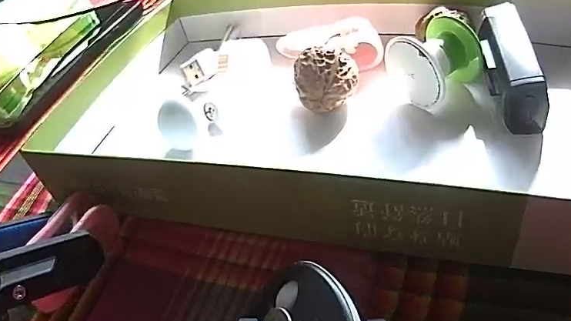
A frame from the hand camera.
Width of the walnut please.
a: 4 cm
b: 3 cm
Answer: b
Estimate the distance from the camera to the walnut.
a: 19 cm
b: 27 cm
Answer: a
How much is the distance from the walnut at [325, 71] to the box at [355, 193]?
a: 2 cm
b: 8 cm
c: 4 cm
d: 15 cm
Answer: b
